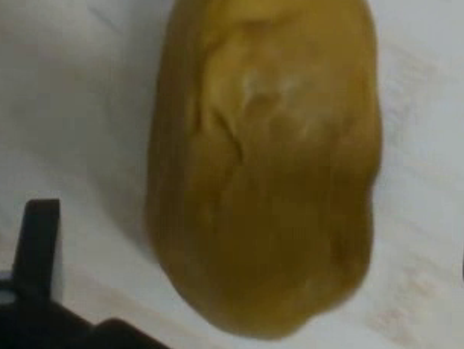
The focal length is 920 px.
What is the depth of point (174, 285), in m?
0.221
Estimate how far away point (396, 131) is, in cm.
24.6
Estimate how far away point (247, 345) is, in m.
0.243
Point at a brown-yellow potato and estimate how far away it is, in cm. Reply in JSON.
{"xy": [266, 134], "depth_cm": 20.2}
